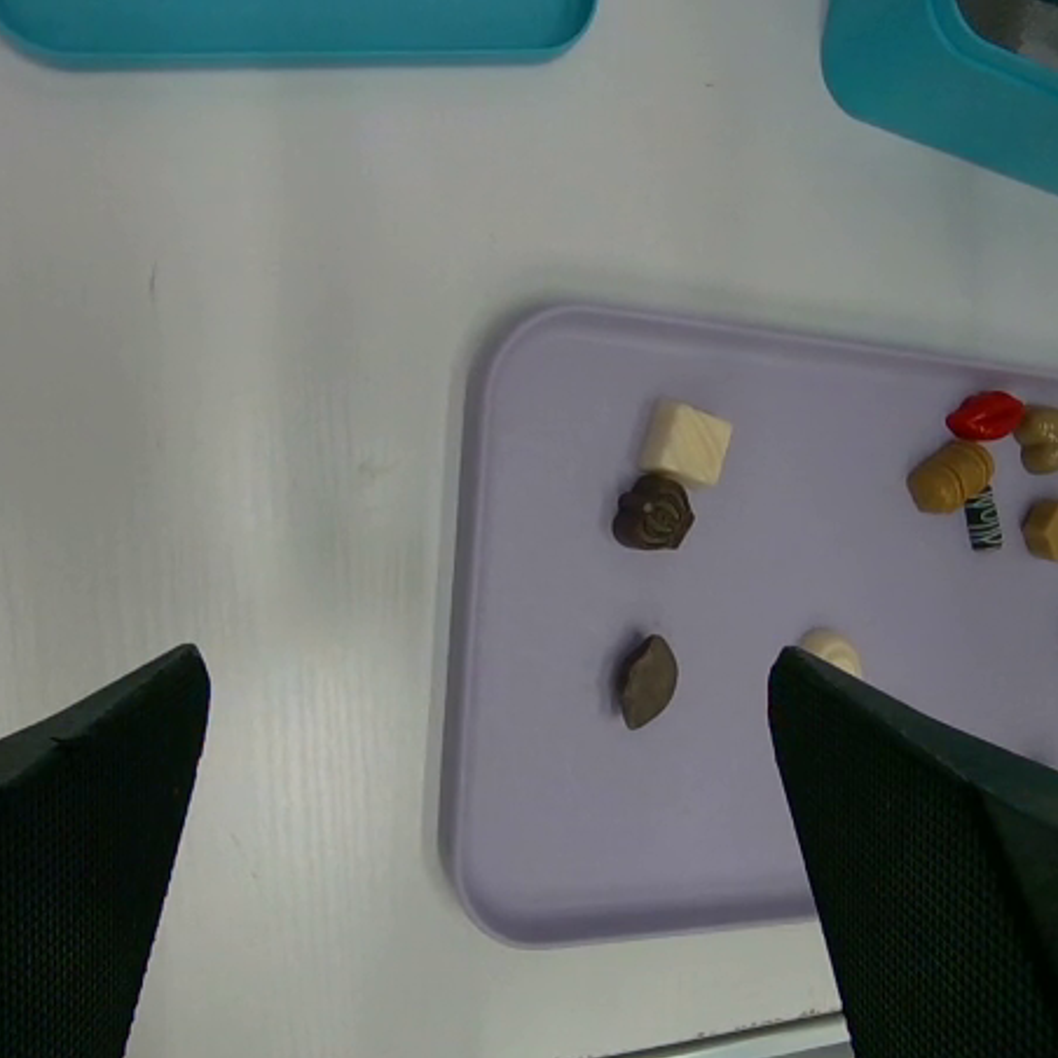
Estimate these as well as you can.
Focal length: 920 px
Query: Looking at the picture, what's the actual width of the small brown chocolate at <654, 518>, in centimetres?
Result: Around 2.6 centimetres across.
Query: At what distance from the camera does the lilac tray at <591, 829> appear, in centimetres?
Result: 33.0 centimetres from the camera.
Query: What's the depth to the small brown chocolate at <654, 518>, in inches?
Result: Around 12.2 inches.
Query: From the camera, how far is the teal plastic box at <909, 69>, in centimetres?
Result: The camera is 30.8 centimetres from the teal plastic box at <909, 69>.
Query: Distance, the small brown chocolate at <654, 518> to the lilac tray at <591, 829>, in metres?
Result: Straight line: 0.114 metres.
